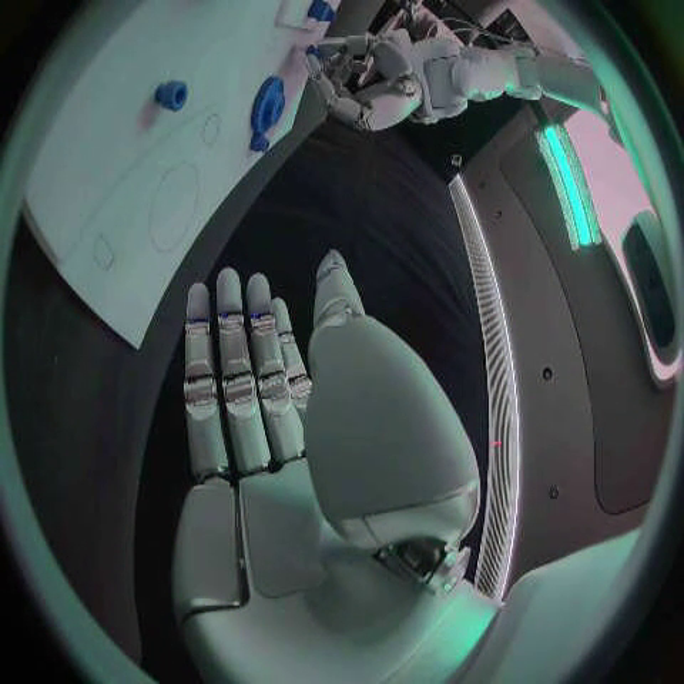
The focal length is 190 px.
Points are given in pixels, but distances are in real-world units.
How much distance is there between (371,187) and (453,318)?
927 millimetres

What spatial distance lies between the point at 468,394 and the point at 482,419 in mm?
267

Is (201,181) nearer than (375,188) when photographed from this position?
Yes

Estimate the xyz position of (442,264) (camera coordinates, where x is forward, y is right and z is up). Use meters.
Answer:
(1.320, 0.811, 0.471)

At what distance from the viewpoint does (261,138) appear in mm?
169

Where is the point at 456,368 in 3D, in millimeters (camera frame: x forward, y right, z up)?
(1113, 777, -145)

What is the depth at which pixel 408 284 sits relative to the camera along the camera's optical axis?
41.88 inches

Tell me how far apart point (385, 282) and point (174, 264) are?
0.955 meters

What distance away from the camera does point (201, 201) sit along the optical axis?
13.9cm

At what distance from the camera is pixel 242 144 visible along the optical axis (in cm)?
15.7

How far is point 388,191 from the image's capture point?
1.225 m

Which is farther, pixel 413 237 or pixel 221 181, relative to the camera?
pixel 413 237

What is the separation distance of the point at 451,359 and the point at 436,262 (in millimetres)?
589

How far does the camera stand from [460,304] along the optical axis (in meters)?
1.321

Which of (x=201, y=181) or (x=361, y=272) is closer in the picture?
(x=201, y=181)

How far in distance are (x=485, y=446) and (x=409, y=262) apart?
4.016 ft

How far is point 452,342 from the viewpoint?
114.7 cm

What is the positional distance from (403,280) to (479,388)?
91.0cm

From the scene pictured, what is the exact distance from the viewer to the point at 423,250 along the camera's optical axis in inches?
48.66

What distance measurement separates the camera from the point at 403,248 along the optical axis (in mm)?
1126

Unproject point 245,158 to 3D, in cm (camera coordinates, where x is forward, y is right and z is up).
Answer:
(18.2, -11.2, 17.9)
